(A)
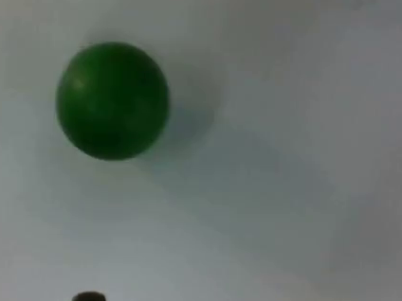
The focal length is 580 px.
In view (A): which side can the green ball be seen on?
left

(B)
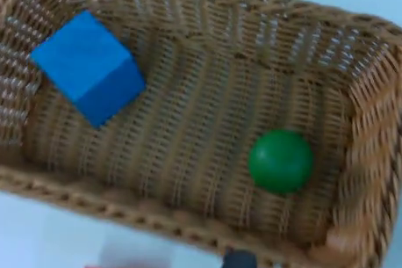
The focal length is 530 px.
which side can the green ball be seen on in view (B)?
right

